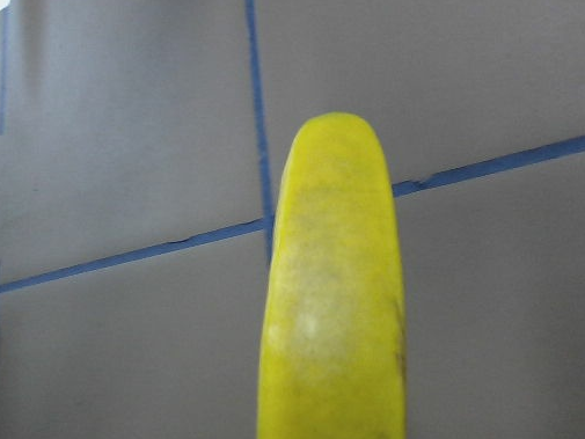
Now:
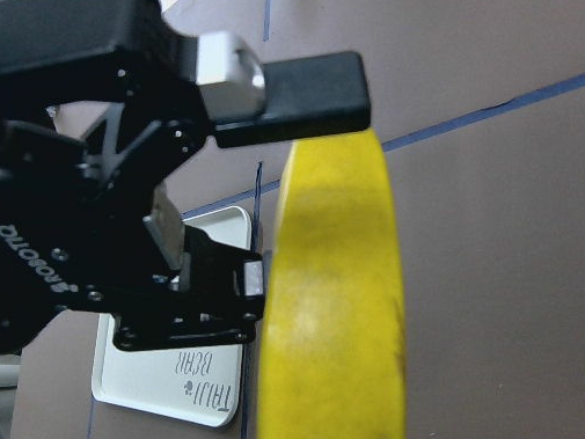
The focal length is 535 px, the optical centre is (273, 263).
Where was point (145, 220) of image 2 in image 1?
out of view
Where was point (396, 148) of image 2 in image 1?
[109, 267]
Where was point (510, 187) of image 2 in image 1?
[190, 316]
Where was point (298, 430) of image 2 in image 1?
moved
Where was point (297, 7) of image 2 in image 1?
[28, 107]
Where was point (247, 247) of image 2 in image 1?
out of view
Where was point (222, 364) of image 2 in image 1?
out of view
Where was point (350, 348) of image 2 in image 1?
moved
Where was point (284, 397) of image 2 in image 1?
moved
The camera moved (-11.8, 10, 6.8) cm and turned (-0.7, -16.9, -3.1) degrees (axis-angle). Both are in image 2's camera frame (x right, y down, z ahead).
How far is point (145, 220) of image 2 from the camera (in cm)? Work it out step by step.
Same point in image 1: out of view, so can't triangulate
Estimated depth: about 17.4 cm
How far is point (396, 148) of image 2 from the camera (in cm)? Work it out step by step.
Same point in image 1: (109, 267)
Lens distortion: small
Without the rotation = (109, 267) rotated by (0.7, 16.9, 3.1) degrees = (272, 256)
Shift in x = 272 - 396 = -124 px
Pixels from centre = 272 - 273 = -1 px
Depth = (focal length * move right - pixels from centre * move ahead) / shift = (535 * (-11.8) - (-1) * 6.8) / (-124) = (-6313 - (-6.8)) / (-124) = -6306.2 / (-124) = 50.9 cm
